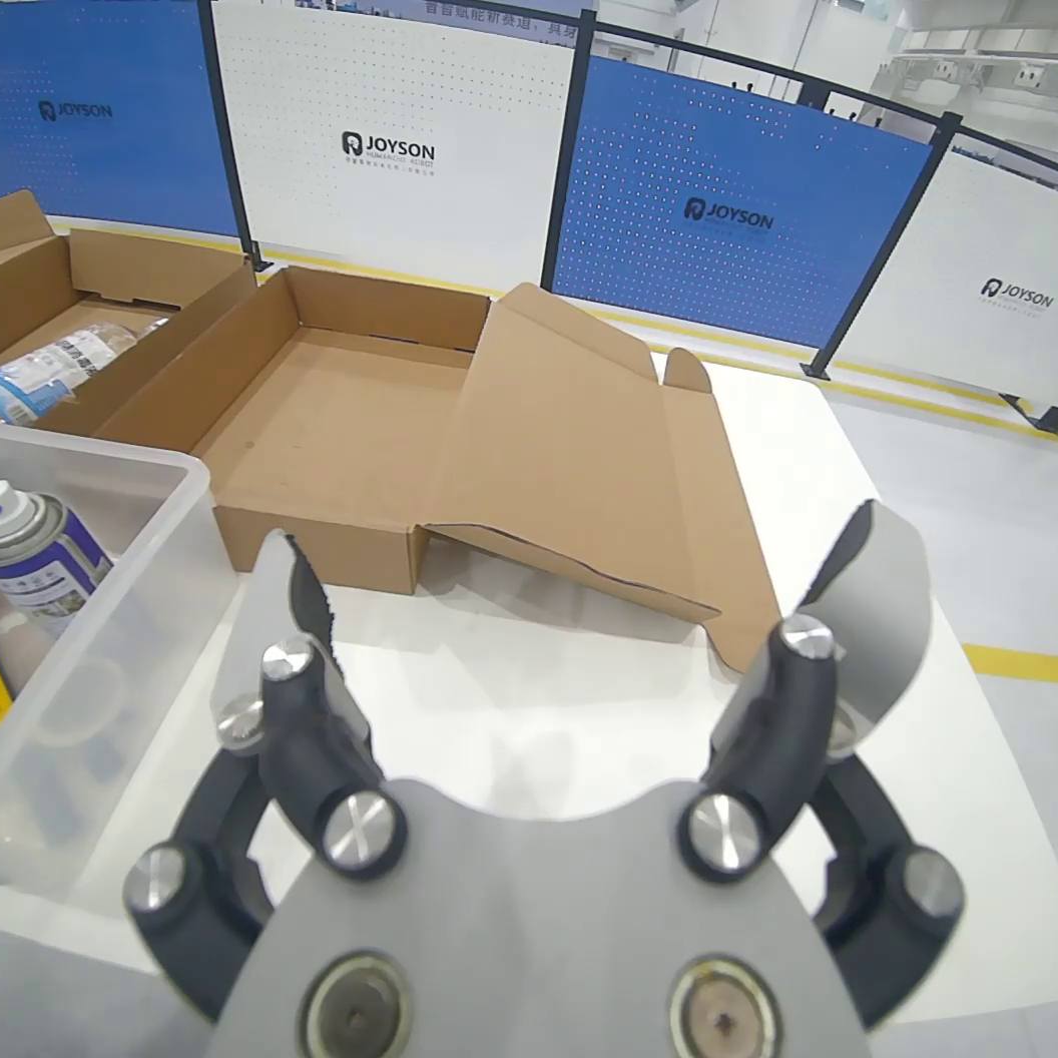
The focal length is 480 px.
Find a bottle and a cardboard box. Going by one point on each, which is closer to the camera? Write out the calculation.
Bottle: at (96, 347), depth: about 34.5 cm
Cardboard box: at (364, 417), depth: about 43.2 cm
Comparison: 34.5 < 43.2
Closer: bottle
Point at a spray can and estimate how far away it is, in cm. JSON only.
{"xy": [29, 530], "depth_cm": 19.3}
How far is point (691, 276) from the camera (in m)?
2.316
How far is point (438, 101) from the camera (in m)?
1.891
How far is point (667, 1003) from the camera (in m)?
0.044
